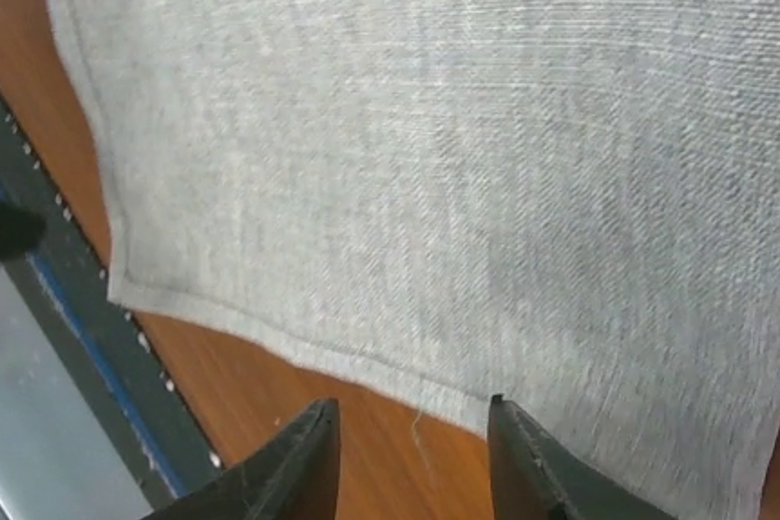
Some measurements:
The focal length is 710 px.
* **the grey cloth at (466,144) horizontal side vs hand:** right
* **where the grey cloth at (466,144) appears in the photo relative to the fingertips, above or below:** above
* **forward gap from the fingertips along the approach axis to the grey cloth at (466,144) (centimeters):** 5.5
